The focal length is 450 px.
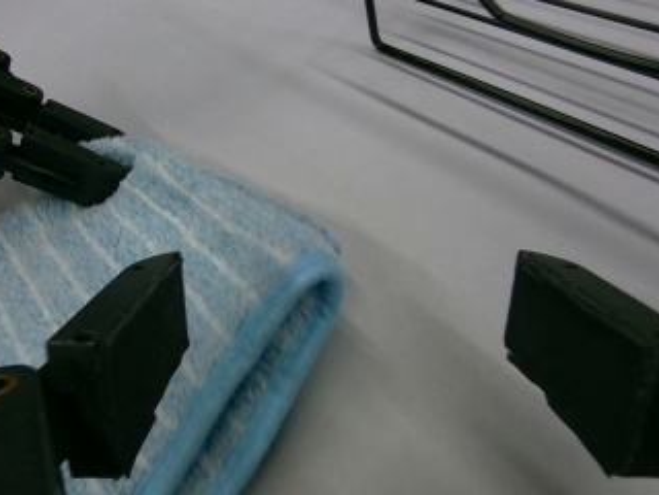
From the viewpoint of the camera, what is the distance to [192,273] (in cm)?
16.0

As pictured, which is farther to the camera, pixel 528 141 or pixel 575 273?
pixel 528 141

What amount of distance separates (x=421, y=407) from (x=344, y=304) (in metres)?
0.041

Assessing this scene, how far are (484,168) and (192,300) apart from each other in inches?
4.67

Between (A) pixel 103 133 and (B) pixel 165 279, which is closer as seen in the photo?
(B) pixel 165 279

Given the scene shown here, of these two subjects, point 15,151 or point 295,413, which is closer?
point 295,413

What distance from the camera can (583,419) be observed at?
0.078 m

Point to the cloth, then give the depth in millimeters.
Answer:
(213, 269), 158 millimeters

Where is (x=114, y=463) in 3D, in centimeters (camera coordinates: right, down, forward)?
(-3.3, 3.3, 6.6)

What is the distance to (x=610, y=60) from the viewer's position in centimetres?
18.7

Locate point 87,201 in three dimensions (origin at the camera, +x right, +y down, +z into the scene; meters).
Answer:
(-0.102, -0.019, 0.182)

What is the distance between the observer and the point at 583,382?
7.8cm

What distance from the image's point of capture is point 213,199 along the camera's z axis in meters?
0.173

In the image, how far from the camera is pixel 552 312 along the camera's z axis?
8.3 centimetres

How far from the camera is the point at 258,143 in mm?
203

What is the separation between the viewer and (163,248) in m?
0.169

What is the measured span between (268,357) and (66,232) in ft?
0.372
